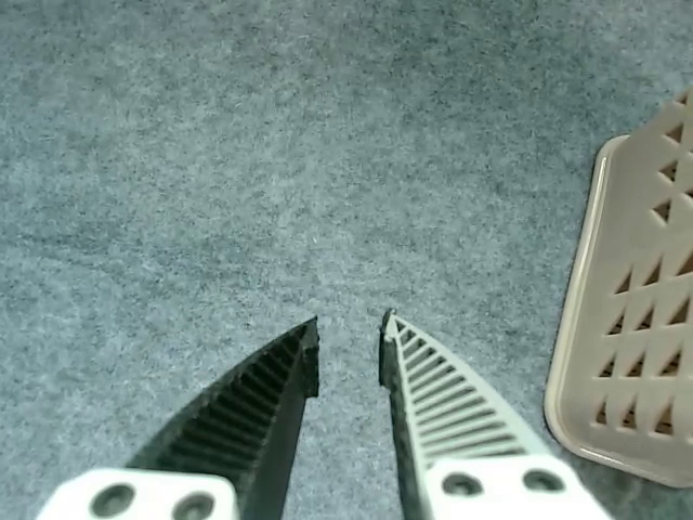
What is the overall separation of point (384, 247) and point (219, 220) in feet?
0.233

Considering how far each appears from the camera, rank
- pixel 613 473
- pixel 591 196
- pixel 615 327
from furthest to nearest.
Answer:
pixel 591 196, pixel 613 473, pixel 615 327

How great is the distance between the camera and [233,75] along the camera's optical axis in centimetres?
22.3

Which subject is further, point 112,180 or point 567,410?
point 112,180

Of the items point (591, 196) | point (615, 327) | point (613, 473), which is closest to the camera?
point (615, 327)

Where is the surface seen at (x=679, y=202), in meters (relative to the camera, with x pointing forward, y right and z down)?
(0.156, 0.106, -0.018)

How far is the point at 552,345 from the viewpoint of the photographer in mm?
203

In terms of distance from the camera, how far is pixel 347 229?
0.209m

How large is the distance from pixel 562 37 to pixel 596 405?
176mm

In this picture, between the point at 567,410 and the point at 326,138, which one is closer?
the point at 567,410

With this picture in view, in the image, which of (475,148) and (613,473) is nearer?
(613,473)

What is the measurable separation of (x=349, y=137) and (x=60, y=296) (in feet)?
0.447

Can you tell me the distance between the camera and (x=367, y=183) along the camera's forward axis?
0.214 m

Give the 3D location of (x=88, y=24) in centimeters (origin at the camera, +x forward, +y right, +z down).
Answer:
(22.4, -11.8, -10.8)

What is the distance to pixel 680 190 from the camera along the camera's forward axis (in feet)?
0.515

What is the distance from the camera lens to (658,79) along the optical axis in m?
0.238

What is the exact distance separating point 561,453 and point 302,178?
0.153 meters

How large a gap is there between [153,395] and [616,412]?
0.531 feet

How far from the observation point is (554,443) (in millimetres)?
192

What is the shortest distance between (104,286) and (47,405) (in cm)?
4.8

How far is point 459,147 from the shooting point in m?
0.222

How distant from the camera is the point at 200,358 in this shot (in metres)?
0.192

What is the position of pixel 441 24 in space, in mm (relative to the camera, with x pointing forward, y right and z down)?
(237, 46, -114)
